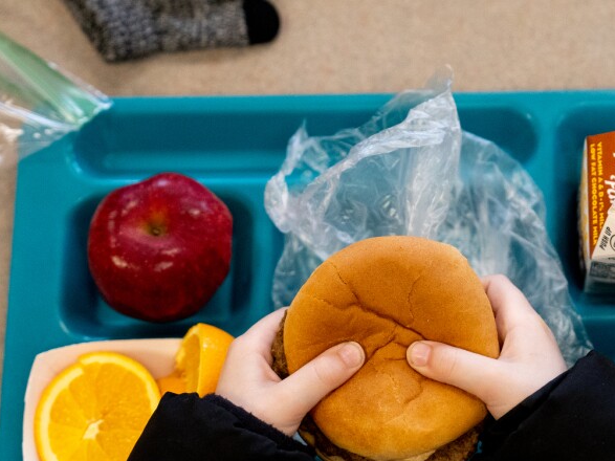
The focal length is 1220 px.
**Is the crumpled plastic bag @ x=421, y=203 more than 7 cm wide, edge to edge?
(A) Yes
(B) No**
A

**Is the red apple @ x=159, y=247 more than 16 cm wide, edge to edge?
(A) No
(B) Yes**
A

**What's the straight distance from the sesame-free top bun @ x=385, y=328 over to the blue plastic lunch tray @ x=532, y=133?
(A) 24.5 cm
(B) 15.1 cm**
B

